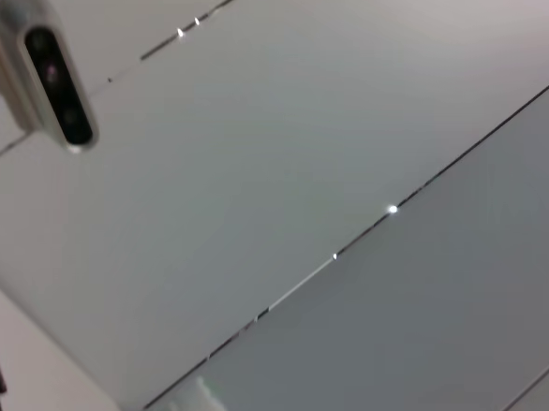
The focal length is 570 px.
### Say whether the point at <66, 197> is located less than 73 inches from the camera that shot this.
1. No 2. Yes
2

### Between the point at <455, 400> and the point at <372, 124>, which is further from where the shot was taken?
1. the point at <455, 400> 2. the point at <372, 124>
2

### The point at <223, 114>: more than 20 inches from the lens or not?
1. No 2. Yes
2

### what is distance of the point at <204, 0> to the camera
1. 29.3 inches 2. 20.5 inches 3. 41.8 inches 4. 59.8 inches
1

